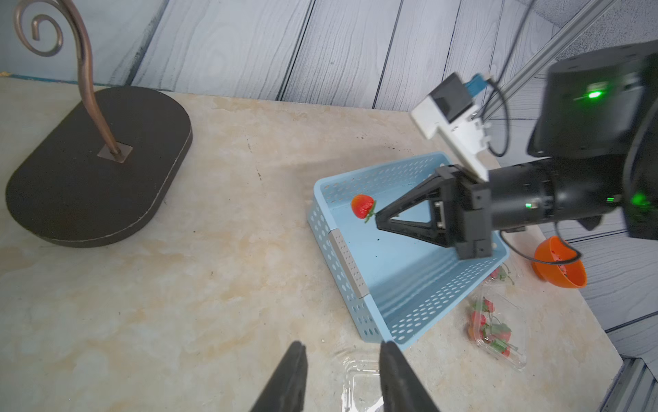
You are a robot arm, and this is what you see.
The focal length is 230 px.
The light blue perforated basket seen at 403,279 appears at a camera distance of 37.2 cm.
The container seen at 499,327 is roughly 11.1 cm across.
Measured from the camera, the orange bowl seen at 565,275 is 50.9 cm away.
